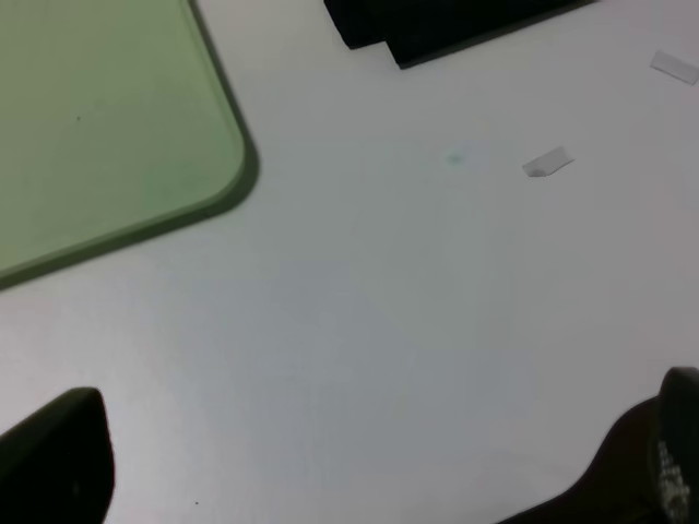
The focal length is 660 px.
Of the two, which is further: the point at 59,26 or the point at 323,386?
the point at 59,26

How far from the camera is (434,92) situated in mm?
409

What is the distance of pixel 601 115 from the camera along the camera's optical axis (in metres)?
0.402

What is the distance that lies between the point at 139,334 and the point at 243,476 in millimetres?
92

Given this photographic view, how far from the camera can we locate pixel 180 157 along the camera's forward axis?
1.273 ft

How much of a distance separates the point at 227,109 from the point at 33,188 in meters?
0.118

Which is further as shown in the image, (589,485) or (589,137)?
(589,137)

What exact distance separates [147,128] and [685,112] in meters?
0.321

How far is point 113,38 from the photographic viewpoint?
420 mm

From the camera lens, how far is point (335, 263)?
365mm

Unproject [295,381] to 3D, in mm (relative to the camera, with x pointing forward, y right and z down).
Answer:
(340, -27, 63)

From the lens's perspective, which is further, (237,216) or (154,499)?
(237,216)

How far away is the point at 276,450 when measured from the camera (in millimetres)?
328

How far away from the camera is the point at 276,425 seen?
0.332 meters

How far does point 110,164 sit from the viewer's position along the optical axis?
386 mm

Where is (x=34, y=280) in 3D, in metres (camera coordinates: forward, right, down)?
(0.361, -0.169, 0.012)

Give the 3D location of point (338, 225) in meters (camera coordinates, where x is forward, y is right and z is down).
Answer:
(0.374, -0.006, -0.019)

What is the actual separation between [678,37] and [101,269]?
37.8 cm

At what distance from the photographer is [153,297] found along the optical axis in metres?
0.358

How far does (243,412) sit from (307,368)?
0.039m

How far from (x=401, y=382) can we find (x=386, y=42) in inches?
8.54
